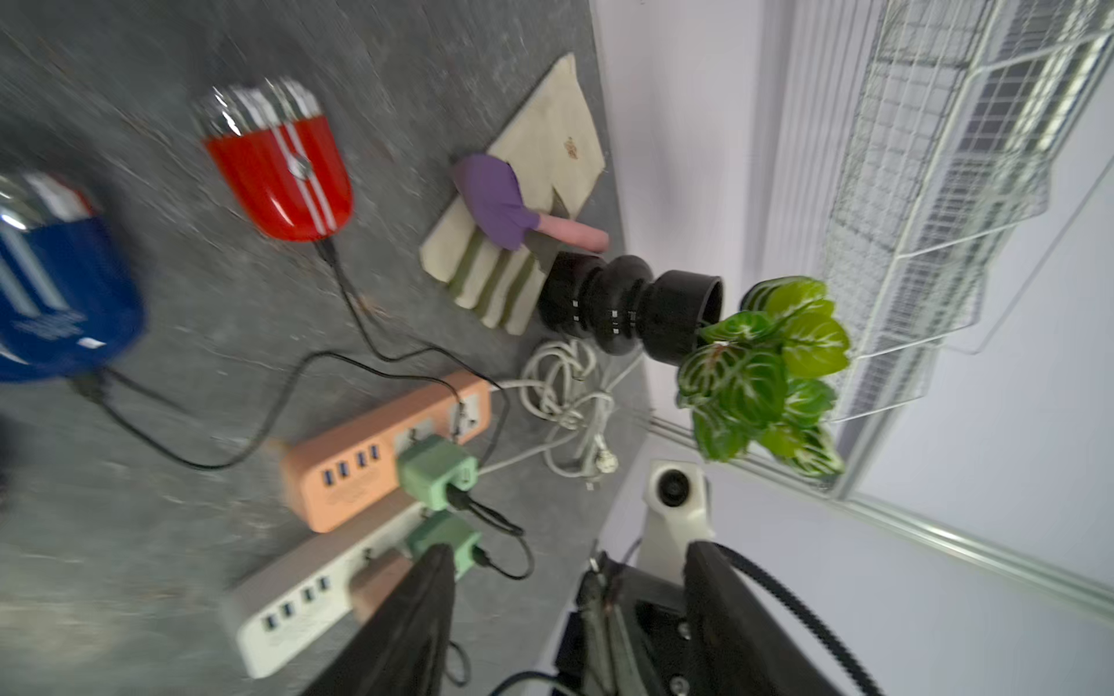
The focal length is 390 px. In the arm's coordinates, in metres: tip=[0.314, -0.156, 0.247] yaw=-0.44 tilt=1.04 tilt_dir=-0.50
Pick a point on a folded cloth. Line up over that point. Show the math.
Folded cloth: pixel (542, 167)
Going straight down, the gripper lands at: (173, 328)
Error right in the picture ~ 0.294 m
Error up in the picture ~ 0.040 m
Picture right, in the arm's axes = (cos(yaw), sin(yaw)) = (cos(-0.44), sin(-0.44)) = (0.905, -0.426)
Picture up, in the arm's axes = (-sin(yaw), cos(yaw)) = (0.426, 0.905)
Move = error right * picture right + error up * picture up = 0.294 * (0.905, -0.426) + 0.040 * (0.426, 0.905) = (0.283, -0.089) m
Target = tip + move = (0.314, -0.156) + (0.283, -0.089) = (0.597, -0.245) m
Distance to move = sqrt(0.283**2 + (-0.089)**2) = 0.297 m
Lined up to begin with (within 0.02 m)? 0.297 >= 0.02, so no
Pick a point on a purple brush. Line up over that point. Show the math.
Purple brush: pixel (497, 198)
Going straight down, the gripper lands at: (173, 328)
Error right in the picture ~ 0.229 m
Error up in the picture ~ 0.023 m
Picture right, in the arm's axes = (cos(yaw), sin(yaw)) = (cos(-0.44), sin(-0.44)) = (0.905, -0.426)
Picture up, in the arm's axes = (-sin(yaw), cos(yaw)) = (0.426, 0.905)
Move = error right * picture right + error up * picture up = 0.229 * (0.905, -0.426) + 0.023 * (0.426, 0.905) = (0.217, -0.077) m
Target = tip + move = (0.314, -0.156) + (0.217, -0.077) = (0.531, -0.233) m
Distance to move = sqrt(0.217**2 + (-0.077)**2) = 0.230 m
Lined up to begin with (within 0.02 m)? 0.230 >= 0.02, so no
